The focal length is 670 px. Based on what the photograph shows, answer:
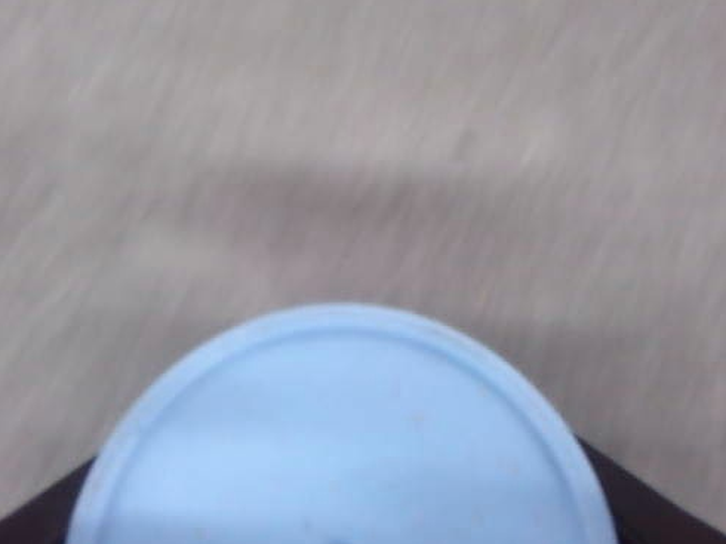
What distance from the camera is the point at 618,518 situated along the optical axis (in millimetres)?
79

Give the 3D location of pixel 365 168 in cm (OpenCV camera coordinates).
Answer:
(0.1, -3.4, 21.7)

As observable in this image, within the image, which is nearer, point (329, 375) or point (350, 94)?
point (329, 375)

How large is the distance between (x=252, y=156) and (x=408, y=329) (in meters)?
0.156

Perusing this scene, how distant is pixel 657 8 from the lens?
0.240 m

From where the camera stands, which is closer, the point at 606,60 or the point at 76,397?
the point at 76,397

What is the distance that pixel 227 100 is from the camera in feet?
0.754

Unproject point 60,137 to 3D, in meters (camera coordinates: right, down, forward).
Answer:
(-0.103, -0.046, 0.226)

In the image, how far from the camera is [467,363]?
7.6cm

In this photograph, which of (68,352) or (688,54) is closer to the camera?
(68,352)

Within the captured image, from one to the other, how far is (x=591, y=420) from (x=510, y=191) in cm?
7.3

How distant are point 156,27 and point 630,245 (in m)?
0.180

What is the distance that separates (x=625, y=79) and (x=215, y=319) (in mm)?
156

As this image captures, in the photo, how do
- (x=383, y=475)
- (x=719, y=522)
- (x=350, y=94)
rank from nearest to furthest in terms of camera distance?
(x=383, y=475)
(x=719, y=522)
(x=350, y=94)

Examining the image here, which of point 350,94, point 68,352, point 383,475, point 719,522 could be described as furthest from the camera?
point 350,94

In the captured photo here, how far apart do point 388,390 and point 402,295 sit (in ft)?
0.411

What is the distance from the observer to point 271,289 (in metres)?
0.202

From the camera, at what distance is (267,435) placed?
7.3 cm

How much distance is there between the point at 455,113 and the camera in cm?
22.5

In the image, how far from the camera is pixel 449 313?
7.75 inches

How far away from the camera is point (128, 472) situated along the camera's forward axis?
7.2 cm

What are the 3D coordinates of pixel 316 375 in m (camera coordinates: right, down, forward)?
(-0.005, 0.012, 0.076)

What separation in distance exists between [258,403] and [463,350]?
0.078ft
